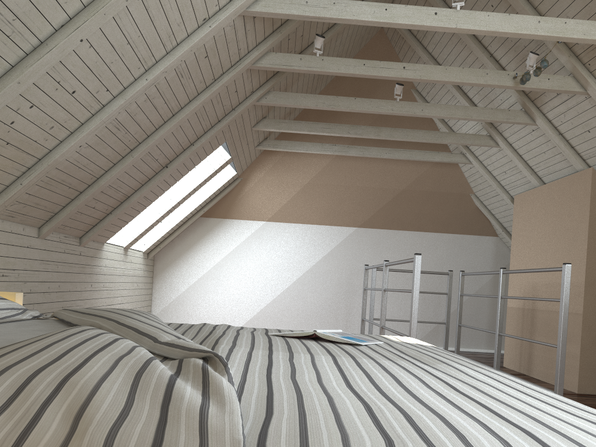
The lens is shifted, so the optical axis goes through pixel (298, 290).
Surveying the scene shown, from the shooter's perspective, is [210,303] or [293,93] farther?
[210,303]

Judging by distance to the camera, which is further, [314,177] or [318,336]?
[314,177]

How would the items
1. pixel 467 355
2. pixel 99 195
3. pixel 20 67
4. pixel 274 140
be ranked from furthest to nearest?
pixel 467 355
pixel 274 140
pixel 99 195
pixel 20 67

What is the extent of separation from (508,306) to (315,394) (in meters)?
4.25

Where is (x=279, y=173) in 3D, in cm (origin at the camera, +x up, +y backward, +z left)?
(120, -526, 19)

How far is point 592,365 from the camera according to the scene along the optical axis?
11.4ft

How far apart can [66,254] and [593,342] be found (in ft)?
11.6

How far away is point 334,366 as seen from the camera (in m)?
1.01

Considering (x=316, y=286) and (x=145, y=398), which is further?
(x=316, y=286)

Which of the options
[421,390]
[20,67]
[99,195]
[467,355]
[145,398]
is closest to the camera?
[145,398]

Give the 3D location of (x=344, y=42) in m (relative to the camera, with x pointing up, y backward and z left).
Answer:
(1.94, -4.01, -0.36)

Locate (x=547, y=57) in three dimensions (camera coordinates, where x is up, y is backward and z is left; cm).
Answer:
(143, -316, -154)

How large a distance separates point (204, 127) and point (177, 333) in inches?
99.9

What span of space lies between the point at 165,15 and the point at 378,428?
1997 millimetres

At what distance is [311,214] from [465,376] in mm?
4650

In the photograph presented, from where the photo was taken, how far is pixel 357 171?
5.25 m

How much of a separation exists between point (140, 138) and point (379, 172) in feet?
9.79

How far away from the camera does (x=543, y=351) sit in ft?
12.9

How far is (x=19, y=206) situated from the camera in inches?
98.2

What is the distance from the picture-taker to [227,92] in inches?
125

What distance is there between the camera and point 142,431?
0.53 m

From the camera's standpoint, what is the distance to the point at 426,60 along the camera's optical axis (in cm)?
419

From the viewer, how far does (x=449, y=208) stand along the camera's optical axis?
18.0ft
